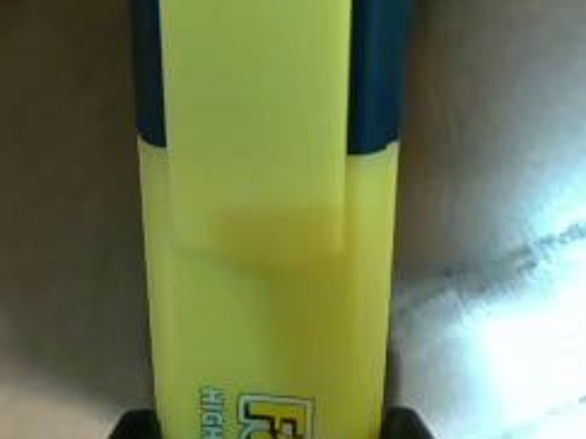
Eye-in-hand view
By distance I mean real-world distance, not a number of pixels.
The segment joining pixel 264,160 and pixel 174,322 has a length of 1.9 centimetres.
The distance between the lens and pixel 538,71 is 8.0 centimetres.
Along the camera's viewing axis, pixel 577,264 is 9.0 centimetres out.
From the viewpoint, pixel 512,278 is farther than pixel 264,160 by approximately 2.4 centimetres.
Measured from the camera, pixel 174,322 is 7.5 centimetres away.
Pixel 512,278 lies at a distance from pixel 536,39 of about 2.8 centimetres.
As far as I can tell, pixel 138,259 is 9.2 centimetres from the camera.
